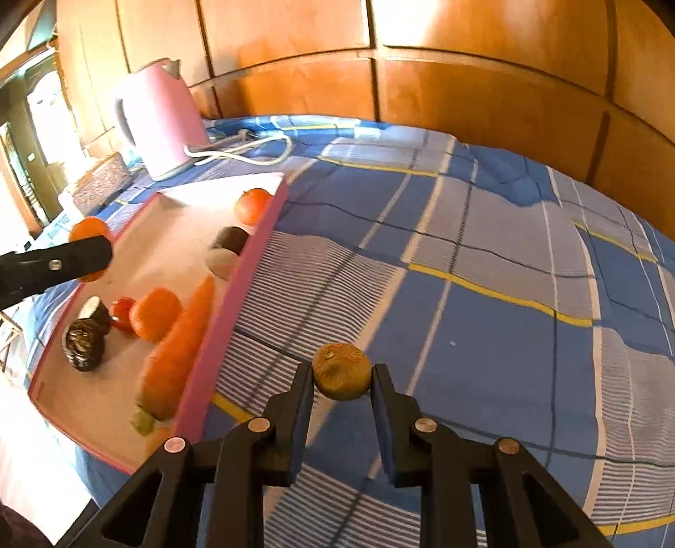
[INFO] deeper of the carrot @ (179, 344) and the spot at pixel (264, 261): The spot at pixel (264, 261).
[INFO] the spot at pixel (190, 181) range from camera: 40 centimeters.
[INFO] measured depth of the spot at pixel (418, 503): 10 centimeters.
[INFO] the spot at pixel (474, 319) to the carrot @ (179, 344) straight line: 19 centimeters.
